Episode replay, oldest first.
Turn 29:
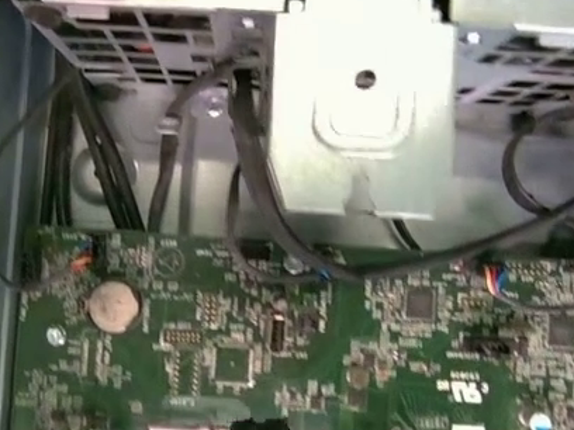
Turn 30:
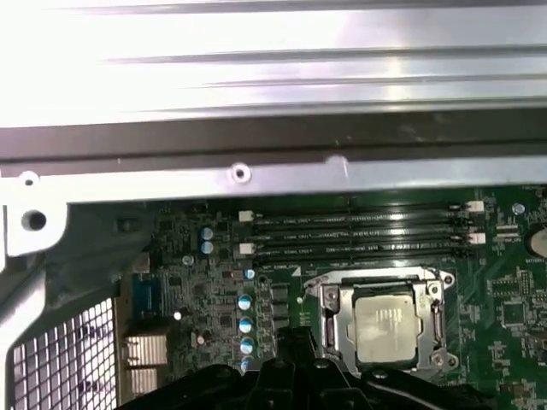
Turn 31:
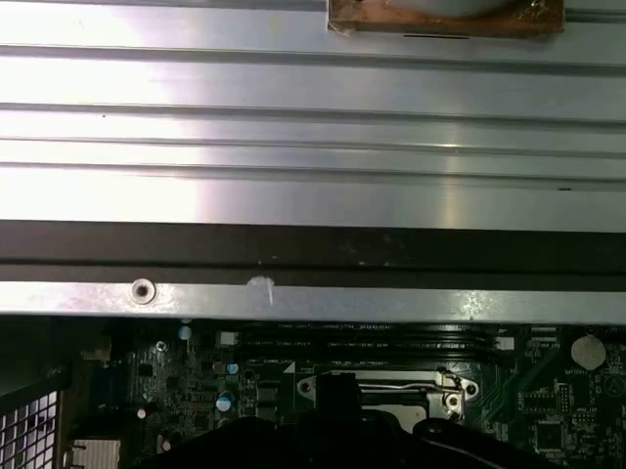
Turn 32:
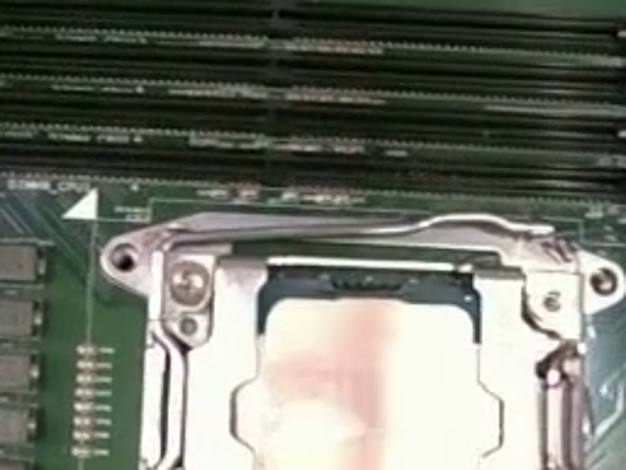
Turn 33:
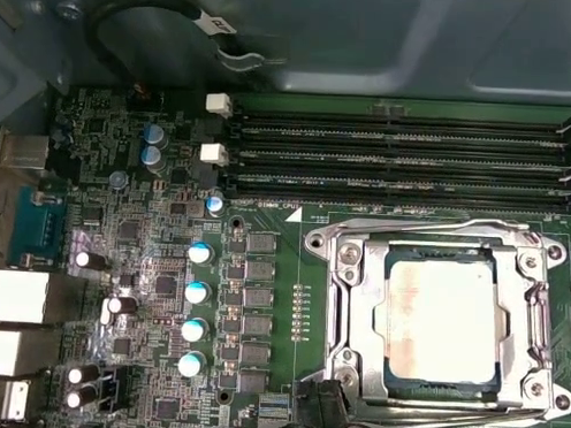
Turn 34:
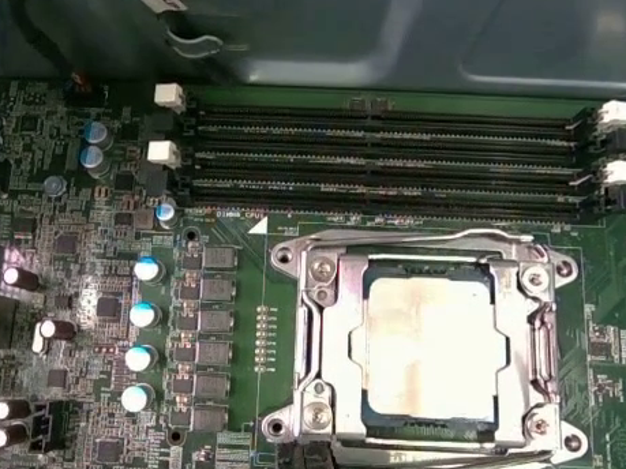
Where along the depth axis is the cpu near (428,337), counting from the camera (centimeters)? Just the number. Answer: 17.2
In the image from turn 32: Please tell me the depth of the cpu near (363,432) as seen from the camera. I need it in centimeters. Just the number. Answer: 18.0
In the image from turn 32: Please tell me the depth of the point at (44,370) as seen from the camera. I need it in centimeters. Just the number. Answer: 18.1
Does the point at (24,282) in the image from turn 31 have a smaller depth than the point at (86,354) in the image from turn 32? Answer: yep
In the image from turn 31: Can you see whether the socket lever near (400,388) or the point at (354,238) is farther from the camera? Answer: socket lever near (400,388)
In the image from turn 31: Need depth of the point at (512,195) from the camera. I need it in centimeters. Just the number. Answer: 26.2
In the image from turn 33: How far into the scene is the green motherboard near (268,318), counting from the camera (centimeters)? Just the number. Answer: 17.0
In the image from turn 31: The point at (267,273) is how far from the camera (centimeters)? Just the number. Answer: 7.6
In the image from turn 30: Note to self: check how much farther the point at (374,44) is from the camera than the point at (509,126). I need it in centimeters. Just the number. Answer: 17.7
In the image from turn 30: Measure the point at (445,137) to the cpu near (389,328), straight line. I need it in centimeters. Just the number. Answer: 17.4
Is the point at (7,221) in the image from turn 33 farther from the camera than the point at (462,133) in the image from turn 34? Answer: nope
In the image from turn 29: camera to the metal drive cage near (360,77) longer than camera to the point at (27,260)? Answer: nope
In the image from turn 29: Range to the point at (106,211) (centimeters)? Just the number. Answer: 23.7
